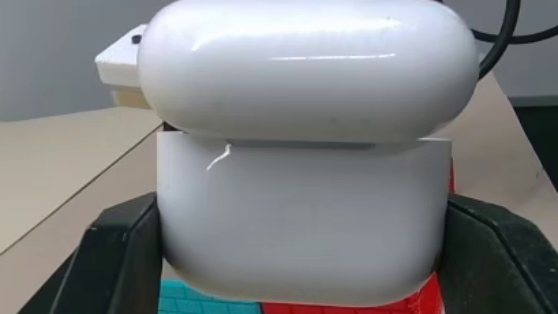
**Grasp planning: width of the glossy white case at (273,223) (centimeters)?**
2.7 cm

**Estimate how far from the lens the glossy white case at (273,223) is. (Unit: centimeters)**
8.9 cm

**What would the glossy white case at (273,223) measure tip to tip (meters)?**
0.047 m

